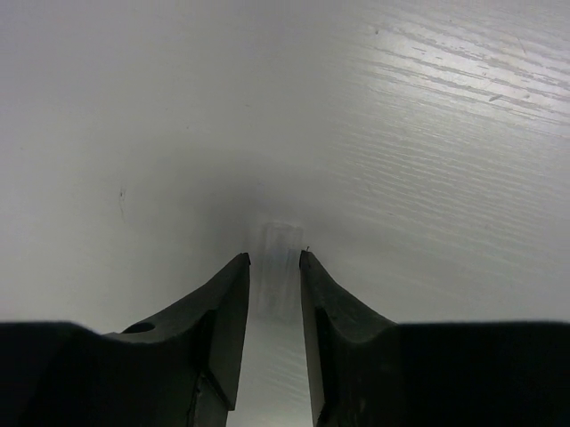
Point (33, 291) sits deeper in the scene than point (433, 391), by 0.143 m.
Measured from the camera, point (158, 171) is 0.152 m away.
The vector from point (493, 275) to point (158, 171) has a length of 0.147 m.
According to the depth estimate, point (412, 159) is 0.138 m from the camera.
